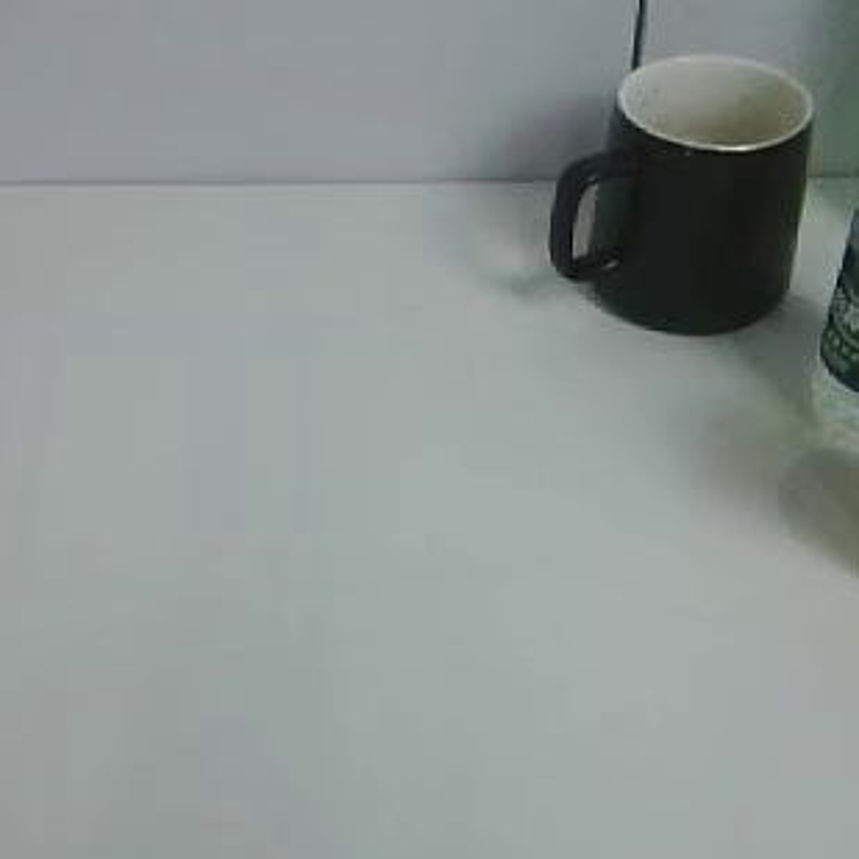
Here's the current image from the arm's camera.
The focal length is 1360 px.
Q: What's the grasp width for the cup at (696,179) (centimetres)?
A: Roughly 10.1cm.
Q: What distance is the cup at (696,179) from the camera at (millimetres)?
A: The camera is 547mm from the cup at (696,179).
